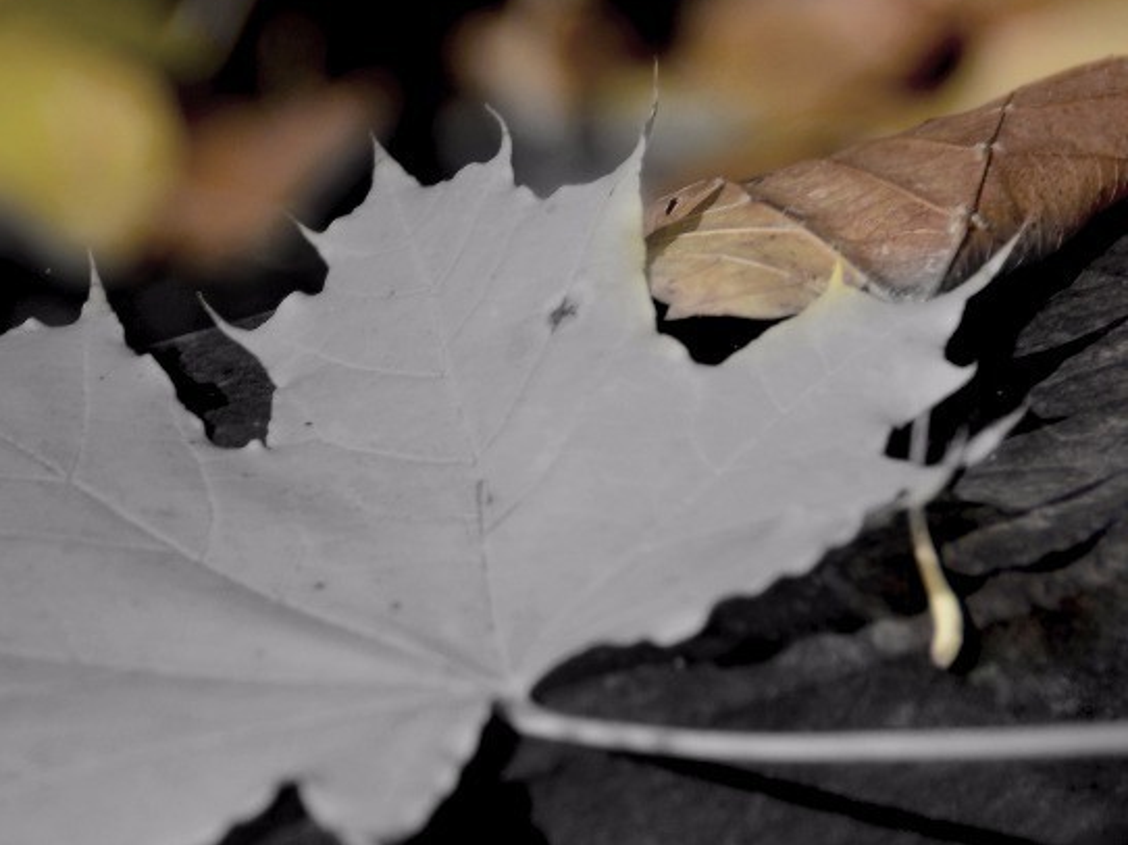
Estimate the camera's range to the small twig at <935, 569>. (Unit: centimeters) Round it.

19

